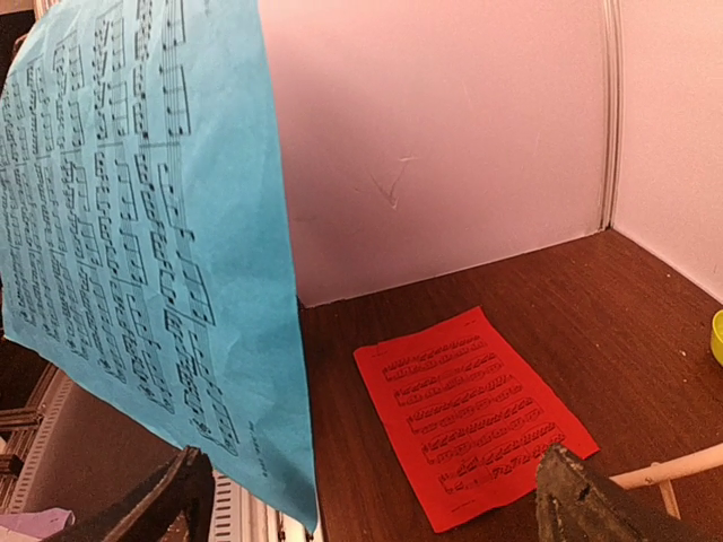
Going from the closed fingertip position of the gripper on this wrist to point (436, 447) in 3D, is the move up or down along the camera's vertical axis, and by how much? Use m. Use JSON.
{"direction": "down", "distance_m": 0.148}

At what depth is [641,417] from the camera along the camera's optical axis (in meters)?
0.358

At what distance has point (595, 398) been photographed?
1.321 ft

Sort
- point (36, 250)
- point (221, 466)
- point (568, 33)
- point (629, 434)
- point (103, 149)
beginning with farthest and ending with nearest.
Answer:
1. point (568, 33)
2. point (629, 434)
3. point (36, 250)
4. point (221, 466)
5. point (103, 149)

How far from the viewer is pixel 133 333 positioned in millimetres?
132

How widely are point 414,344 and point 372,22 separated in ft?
1.669

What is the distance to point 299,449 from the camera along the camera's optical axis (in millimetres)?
110

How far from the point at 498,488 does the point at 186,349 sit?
355 mm

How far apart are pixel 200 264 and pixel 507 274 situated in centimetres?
63.8

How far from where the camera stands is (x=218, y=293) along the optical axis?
9.9 centimetres

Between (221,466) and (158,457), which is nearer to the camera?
(221,466)

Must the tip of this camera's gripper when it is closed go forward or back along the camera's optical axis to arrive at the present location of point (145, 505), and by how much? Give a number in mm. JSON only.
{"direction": "back", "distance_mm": 31}

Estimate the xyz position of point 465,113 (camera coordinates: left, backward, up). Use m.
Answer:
(-0.174, -0.625, 0.274)

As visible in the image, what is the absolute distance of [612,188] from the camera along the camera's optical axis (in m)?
0.734

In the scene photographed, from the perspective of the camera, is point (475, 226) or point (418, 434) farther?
point (475, 226)

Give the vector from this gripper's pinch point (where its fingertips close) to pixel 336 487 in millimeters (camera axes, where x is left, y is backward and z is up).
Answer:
(36, -279, -185)

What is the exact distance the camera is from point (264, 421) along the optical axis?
0.111 meters

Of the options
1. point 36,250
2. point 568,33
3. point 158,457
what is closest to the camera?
point 36,250

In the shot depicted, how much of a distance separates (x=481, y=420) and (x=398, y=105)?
1.623 feet

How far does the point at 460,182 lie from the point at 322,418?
473 mm

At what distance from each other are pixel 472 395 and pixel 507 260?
0.339m

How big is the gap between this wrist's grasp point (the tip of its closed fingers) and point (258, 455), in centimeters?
4.9

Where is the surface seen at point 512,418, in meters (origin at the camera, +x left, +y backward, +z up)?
(-0.172, -0.409, -0.178)

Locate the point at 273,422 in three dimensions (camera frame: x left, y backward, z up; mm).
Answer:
(29, -109, -48)

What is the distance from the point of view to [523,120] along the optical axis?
648mm

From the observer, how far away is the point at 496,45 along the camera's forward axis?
0.573 metres

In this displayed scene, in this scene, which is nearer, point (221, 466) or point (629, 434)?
point (221, 466)
